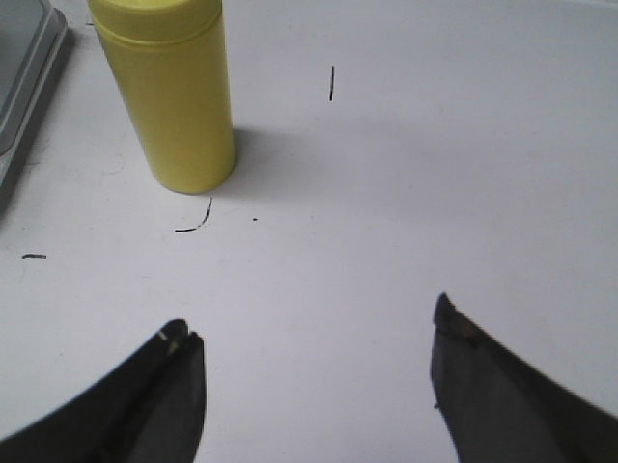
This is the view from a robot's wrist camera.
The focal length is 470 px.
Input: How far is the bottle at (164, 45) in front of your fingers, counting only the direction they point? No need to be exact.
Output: 5in
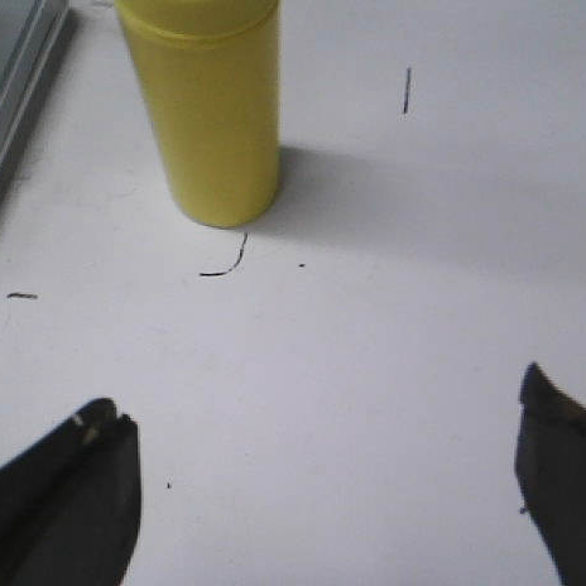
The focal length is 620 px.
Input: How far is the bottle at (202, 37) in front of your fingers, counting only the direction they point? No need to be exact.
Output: 5in
